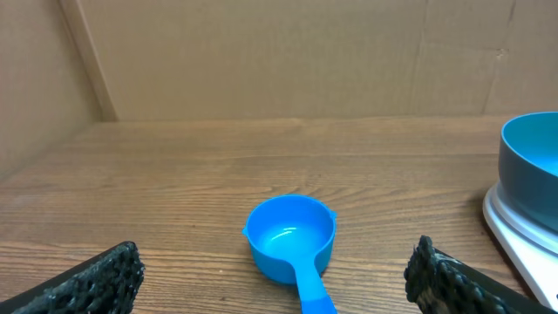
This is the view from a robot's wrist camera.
[request] Please say whether the scale at column 527, row 241 lies to the right of the robot's hand. Answer yes or no.
[reply] Yes
[request] sideways move needed to align with the blue bowl at column 527, row 162 in cm? Digits only. Positive means right.
[reply] 21.4
[request] If the hand keeps moving straight where it points, how far until the fingertips are level with the scale at column 527, row 241 in cm? Digits only.
[reply] 13.3
[request] Let me know the depth of the blue bowl at column 527, row 162. [cm] Digits only.
[reply] 24.2
